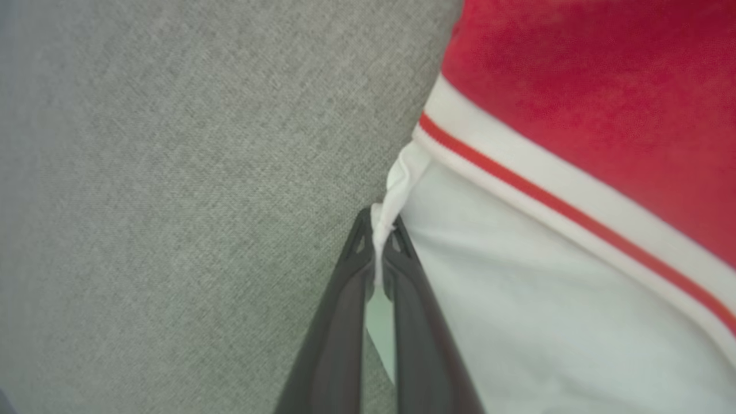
Question: Determine whether the garment near x=574, y=81 is positioned at a distance of less than 20cm from the camera. Write 1 for yes and 0 for no.
Answer: 1

Question: How far is the point at x=424, y=39 from me, looking through this camera? In cm, please.
Answer: 8.0cm

Question: The point at x=309, y=145 — depth? In cm, please.
Answer: 9.2cm

